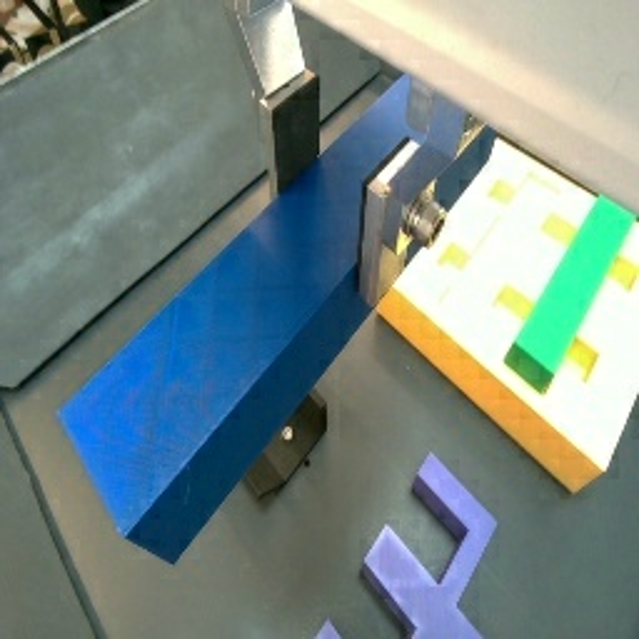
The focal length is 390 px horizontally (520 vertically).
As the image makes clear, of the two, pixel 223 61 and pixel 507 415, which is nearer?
pixel 507 415

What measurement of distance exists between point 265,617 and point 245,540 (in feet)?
0.166

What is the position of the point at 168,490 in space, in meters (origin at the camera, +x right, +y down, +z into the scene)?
(-0.040, 0.036, 0.107)

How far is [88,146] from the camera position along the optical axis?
17.75 inches

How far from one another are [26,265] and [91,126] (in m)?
0.140

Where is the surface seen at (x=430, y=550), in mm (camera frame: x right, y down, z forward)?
(104, 152, 340)

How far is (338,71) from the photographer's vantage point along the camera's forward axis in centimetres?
60.9

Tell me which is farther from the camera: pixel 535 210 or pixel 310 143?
pixel 535 210

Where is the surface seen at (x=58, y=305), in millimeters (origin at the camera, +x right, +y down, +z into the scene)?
(-288, -11, 438)

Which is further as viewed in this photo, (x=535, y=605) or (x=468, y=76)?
(x=535, y=605)

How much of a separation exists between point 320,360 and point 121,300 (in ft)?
1.318

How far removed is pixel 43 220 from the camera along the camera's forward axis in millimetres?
431

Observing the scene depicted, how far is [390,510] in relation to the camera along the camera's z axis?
35.5 cm

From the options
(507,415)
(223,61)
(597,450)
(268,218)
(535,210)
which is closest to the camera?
(268,218)

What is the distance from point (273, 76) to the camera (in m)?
0.134

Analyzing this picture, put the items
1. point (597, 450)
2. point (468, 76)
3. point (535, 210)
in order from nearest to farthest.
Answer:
1. point (468, 76)
2. point (597, 450)
3. point (535, 210)

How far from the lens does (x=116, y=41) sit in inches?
18.12

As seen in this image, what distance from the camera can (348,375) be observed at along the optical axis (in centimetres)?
41.5

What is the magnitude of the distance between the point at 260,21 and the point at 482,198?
38.5 centimetres

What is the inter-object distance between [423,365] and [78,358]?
0.385 m

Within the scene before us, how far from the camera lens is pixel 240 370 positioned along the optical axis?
0.402 ft

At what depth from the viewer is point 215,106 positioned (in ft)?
1.713

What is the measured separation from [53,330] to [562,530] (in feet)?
1.766
